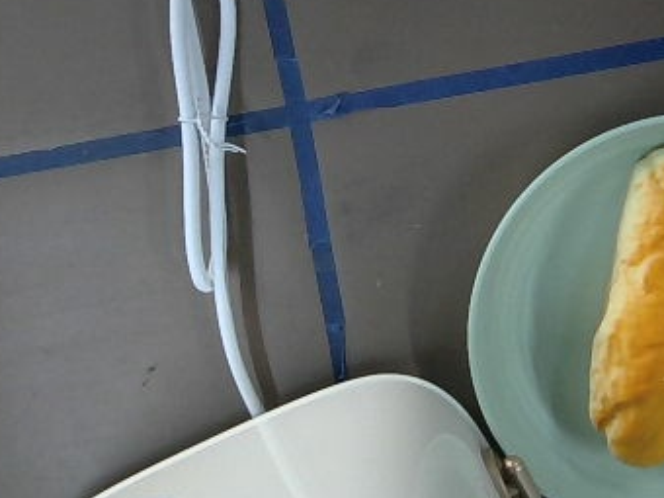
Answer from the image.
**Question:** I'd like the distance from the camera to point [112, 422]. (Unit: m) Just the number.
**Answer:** 0.461

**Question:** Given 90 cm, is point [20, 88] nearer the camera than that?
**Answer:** yep

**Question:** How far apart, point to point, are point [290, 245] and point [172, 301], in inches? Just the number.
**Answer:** 2.5

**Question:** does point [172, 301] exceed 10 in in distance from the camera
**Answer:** yep

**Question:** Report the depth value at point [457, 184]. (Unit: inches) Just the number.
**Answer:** 16.5

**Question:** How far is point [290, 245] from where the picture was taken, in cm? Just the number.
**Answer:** 43.3

